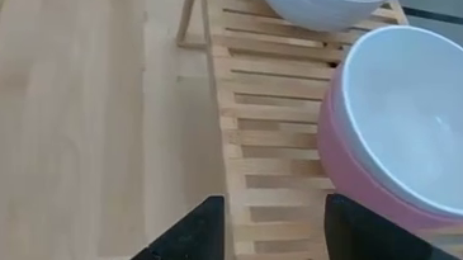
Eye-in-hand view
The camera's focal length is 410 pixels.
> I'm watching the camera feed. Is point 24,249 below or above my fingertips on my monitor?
Below.
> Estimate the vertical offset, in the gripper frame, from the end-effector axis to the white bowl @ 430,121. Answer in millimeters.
Down: 47 millimeters.
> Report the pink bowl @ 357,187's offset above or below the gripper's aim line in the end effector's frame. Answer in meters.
Down: 0.070 meters.
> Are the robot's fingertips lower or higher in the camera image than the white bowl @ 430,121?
Lower.
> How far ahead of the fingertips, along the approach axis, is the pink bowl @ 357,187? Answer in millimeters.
152 millimeters.
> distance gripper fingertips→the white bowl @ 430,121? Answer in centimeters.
27.2 centimeters.
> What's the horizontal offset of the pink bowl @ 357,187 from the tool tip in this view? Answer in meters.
Right: 0.072 meters.
